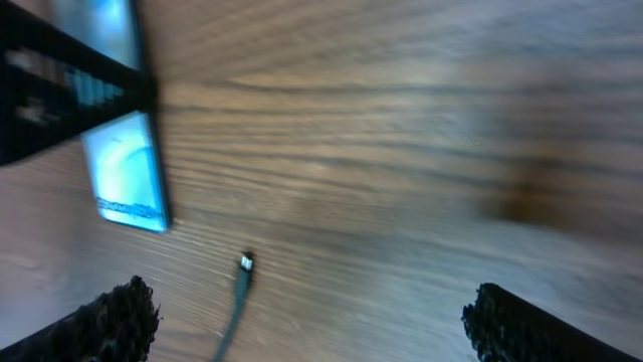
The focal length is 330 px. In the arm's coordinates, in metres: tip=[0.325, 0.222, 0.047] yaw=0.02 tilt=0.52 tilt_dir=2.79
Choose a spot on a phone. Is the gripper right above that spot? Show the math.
Phone: at (98, 21)
Where the gripper would land: (380, 231)
Gap right in the picture ~ -0.181 m
Gap up in the picture ~ 0.102 m
Picture right, in the arm's axes = (cos(yaw), sin(yaw)) = (cos(0.02), sin(0.02)) = (1.000, 0.020)
Picture up, in the arm's axes = (-sin(yaw), cos(yaw)) = (-0.020, 1.000)
Move = gap right * picture right + gap up * picture up = -0.181 * (1.000, 0.020) + 0.102 * (-0.020, 1.000) = (-0.183, 0.098) m
Goal = tip + move = (0.325, 0.222) + (-0.183, 0.098) = (0.142, 0.320) m
Length of the move = sqrt((-0.183)**2 + 0.098**2) = 0.208 m
Lined up (within 0.02 m)? 0.208 >= 0.02, so no
